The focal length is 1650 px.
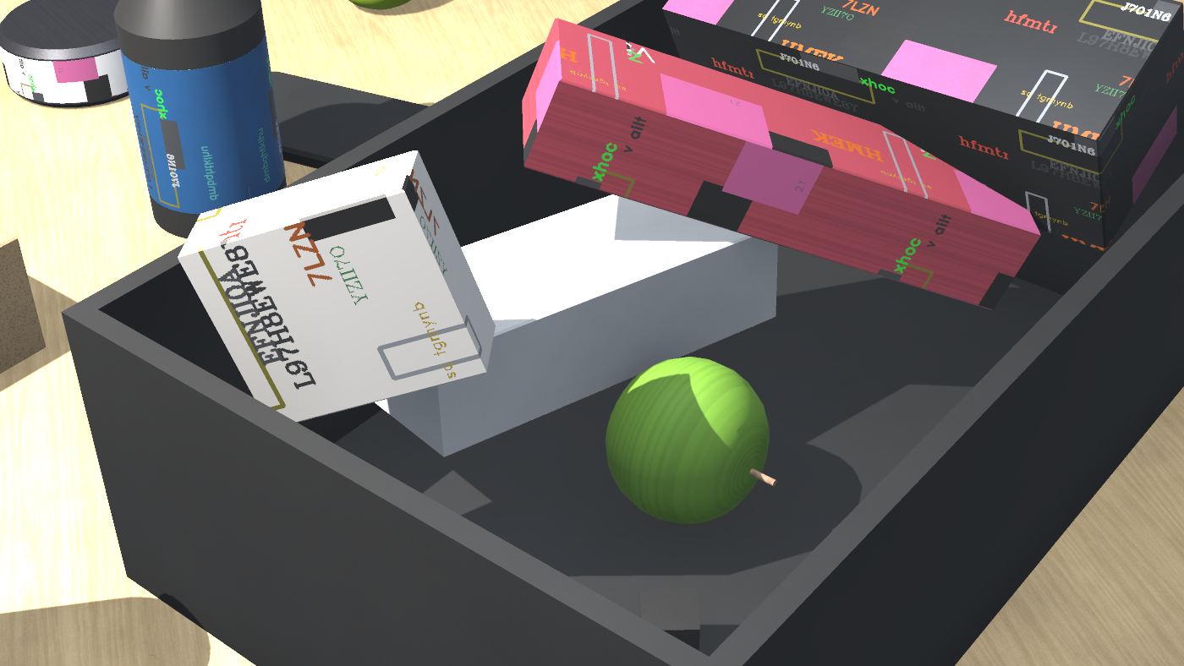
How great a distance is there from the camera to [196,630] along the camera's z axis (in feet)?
1.920

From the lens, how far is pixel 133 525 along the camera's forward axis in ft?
1.907

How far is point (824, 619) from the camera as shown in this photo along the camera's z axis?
0.446m

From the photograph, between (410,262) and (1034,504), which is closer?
(410,262)

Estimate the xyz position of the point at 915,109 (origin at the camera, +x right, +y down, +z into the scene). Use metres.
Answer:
(0.123, -0.085, 0.626)

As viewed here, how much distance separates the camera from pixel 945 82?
610mm

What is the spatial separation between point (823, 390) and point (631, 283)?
12.8cm

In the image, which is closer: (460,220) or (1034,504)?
(1034,504)

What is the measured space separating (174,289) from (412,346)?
3.64 inches

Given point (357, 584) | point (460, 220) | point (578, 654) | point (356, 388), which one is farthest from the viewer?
point (460, 220)

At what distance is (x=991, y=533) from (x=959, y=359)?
17.0cm

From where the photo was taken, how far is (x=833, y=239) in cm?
62.1

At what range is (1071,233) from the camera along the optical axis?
2.075 ft

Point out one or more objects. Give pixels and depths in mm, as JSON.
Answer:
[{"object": "box", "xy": [978, 86], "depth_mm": 605}]

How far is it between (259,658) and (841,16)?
12.81 inches

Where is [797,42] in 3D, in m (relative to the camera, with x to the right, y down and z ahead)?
(0.080, -0.113, 0.642)

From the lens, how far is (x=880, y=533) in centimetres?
45.7

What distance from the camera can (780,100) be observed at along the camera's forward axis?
0.631 metres
